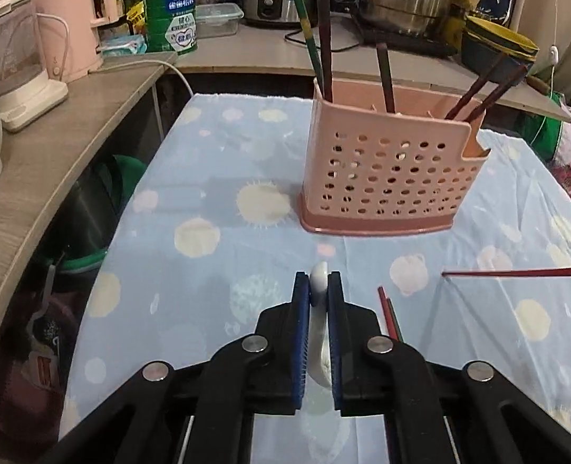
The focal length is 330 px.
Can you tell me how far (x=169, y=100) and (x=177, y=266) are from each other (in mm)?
602

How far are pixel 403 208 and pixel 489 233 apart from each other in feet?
0.440

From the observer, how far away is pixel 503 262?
0.313 meters

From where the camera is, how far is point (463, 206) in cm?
37.6

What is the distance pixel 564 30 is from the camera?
2.333ft

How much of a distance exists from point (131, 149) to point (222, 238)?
0.544m

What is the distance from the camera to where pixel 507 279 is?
0.300 metres

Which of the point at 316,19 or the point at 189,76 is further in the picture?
the point at 316,19

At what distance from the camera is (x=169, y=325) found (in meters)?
0.263

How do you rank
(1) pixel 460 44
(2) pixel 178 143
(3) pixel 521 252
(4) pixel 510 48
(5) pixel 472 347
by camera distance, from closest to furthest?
(5) pixel 472 347 → (3) pixel 521 252 → (2) pixel 178 143 → (4) pixel 510 48 → (1) pixel 460 44

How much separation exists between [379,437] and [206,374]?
20.6 cm

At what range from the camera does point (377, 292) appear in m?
0.294

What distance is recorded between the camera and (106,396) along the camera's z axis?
0.215 m

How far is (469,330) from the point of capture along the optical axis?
265mm

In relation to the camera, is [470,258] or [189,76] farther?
[189,76]

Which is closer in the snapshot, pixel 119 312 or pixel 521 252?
pixel 119 312

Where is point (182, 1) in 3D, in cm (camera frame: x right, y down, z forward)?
(-23.7, -48.2, 54.4)

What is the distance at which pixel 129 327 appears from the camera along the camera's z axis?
0.845 ft

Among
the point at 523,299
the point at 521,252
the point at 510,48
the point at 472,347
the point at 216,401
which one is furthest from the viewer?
the point at 510,48

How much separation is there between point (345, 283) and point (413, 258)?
0.082 metres

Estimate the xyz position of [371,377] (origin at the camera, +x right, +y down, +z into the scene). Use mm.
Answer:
(21, 37, 74)

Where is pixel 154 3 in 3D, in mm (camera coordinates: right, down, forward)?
(-297, -473, 526)

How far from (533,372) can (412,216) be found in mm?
216
